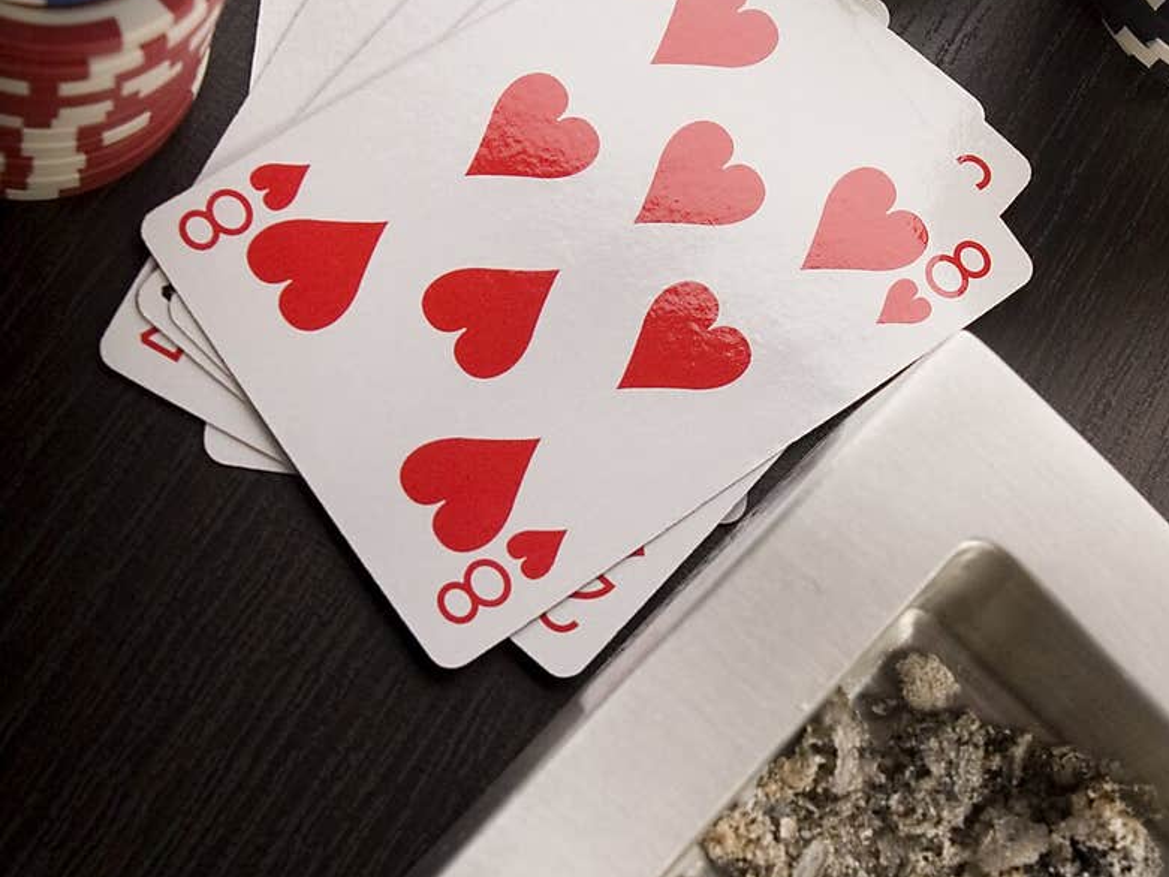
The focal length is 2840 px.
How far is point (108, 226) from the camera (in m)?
0.364
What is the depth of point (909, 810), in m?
0.338
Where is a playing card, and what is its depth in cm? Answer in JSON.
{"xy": [581, 267], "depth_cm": 37.4}
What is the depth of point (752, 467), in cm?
37.2
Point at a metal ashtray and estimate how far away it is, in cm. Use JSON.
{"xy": [702, 726], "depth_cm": 30.6}
